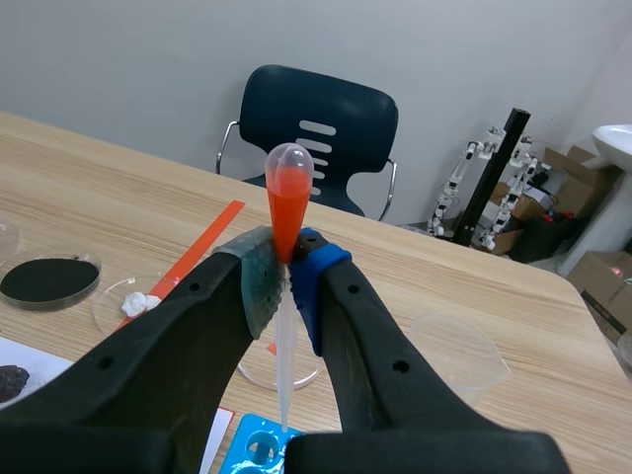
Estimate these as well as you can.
Which would the camera see as farther away: the blue tube rack located at (x=254, y=448) or the dropper located at (x=285, y=257)? Reply in plain English.
=> Seen from the camera, of the blue tube rack located at (x=254, y=448) and the dropper located at (x=285, y=257) the further one is the blue tube rack.
Estimate the true distance between the dropper located at (x=285, y=257) and the blue tube rack located at (x=254, y=448). (in m) Reply in plain English.
=> The distance of the dropper located at (x=285, y=257) from the blue tube rack located at (x=254, y=448) is about 0.17 m.
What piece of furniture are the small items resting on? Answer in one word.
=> Table
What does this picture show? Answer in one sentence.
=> A black gripper holds a plastic dropper with reddish-orange liquid in its bulb above a table with several small items on it.
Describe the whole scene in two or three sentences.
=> A gripper with black fingers pinches a clear dropper containing reddish-orange liquid, with its tip near a blue holder. Clear round dishes, white paper and a strip of orange-red material lie on a light wood table. Behind the table are a dark chair, a stand with white robotic arms and some cardboard boxes.
